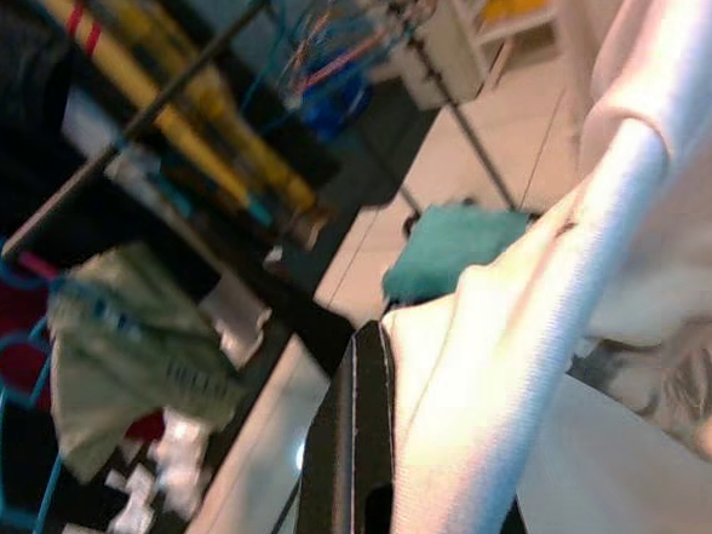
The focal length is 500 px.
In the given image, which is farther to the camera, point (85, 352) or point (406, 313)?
point (85, 352)

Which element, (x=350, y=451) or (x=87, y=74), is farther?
(x=87, y=74)

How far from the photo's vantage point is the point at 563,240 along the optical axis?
6.7 centimetres

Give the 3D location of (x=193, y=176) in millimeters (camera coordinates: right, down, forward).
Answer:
(-238, -133, 716)

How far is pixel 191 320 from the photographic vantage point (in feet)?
2.162

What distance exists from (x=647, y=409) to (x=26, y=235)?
0.580 m

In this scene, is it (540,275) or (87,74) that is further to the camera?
(87,74)

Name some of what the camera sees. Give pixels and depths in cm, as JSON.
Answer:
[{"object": "white fabric", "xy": [533, 332], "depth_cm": 6.4}]

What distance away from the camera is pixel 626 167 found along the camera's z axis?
6.7 centimetres

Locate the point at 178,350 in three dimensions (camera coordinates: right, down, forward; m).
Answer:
(-0.226, 0.107, 0.624)

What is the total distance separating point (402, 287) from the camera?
1129 millimetres

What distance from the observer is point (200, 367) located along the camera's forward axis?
0.636 m

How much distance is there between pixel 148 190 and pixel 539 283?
0.714m

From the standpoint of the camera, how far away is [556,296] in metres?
0.064

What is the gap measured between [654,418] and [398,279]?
1.025 m

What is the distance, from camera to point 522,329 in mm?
65

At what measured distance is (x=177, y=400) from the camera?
59.0 centimetres
